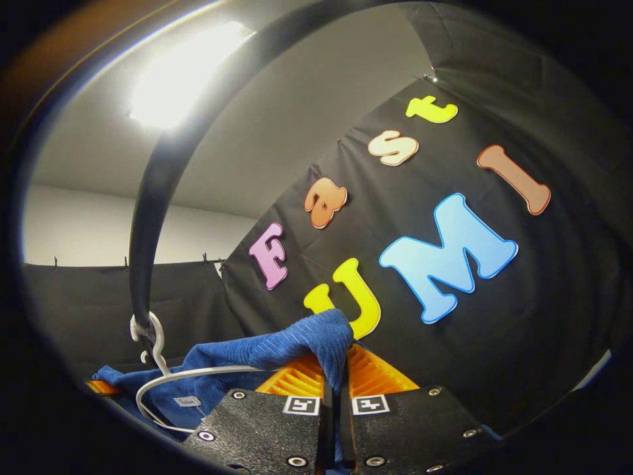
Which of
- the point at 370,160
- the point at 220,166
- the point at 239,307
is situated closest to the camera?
the point at 370,160

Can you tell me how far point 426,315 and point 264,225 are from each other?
2.773 ft

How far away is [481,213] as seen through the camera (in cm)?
43.6

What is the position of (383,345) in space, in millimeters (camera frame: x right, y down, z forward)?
(187, 354, 515)

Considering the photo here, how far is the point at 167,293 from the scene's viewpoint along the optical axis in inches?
31.13

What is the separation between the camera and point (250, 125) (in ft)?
4.513

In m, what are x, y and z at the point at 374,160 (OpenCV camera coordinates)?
(0.218, -0.337, 0.741)

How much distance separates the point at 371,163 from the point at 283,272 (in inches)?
23.92

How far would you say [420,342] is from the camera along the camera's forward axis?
1.477 ft

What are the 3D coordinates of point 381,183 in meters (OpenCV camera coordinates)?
(0.223, -0.217, 0.690)

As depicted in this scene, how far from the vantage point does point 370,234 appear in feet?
2.178

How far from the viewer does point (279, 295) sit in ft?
2.746

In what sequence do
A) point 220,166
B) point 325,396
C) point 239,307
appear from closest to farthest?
point 325,396 < point 239,307 < point 220,166

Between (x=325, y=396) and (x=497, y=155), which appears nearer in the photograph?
(x=325, y=396)

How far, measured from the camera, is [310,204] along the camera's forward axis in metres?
0.888

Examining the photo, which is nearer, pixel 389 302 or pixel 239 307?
pixel 389 302

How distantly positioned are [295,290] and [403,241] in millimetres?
460

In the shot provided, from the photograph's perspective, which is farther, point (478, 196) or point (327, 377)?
point (478, 196)

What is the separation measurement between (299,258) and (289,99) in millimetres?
1393

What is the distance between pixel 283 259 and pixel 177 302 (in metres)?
0.583

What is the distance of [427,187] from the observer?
570 millimetres

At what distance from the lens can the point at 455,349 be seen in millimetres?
381

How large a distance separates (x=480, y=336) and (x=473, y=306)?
9.7 cm
